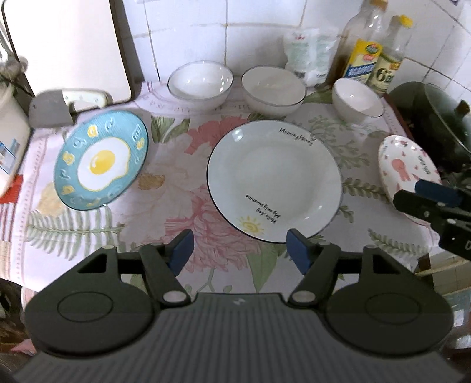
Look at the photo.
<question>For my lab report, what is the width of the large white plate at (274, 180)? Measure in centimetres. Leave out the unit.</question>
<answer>20.0</answer>
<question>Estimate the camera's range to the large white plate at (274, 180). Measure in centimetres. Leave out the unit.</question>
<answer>32.6</answer>
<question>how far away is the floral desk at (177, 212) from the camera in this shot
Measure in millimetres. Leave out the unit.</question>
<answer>318</answer>
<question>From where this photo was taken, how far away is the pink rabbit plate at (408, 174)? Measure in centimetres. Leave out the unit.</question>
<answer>37.1</answer>
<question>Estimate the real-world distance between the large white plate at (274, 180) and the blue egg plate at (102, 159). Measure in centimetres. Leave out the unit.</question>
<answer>30.7</answer>
